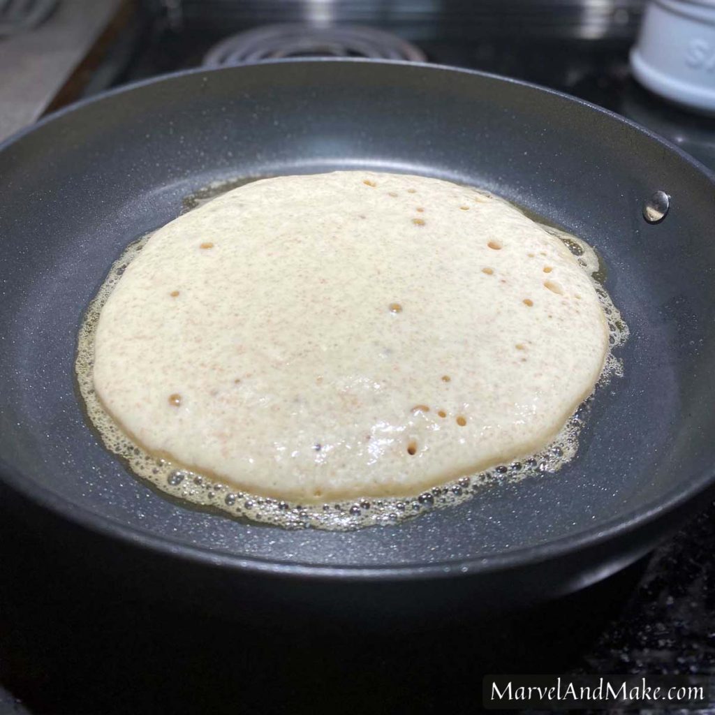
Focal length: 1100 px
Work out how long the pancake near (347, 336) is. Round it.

0.20m

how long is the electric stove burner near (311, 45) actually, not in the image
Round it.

0.13m

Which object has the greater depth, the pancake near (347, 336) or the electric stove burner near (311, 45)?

the electric stove burner

